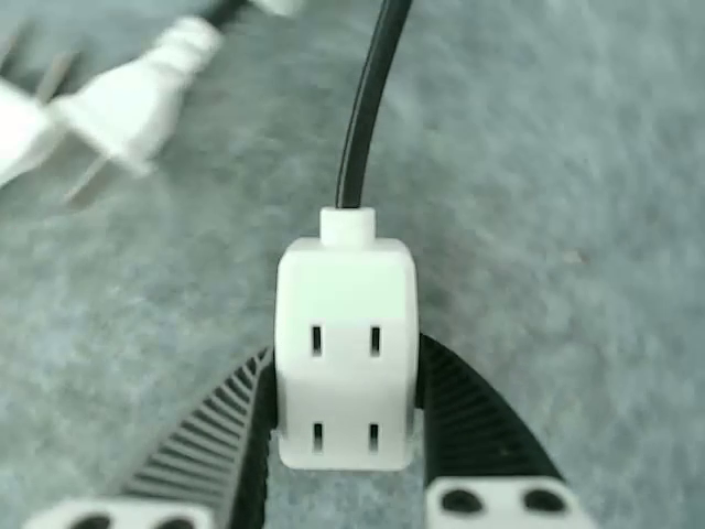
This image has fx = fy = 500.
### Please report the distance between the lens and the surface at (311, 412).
10.5 centimetres

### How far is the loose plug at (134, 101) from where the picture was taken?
11.4 centimetres

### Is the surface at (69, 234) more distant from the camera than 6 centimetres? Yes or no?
Yes

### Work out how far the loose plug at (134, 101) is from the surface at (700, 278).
15.7 centimetres

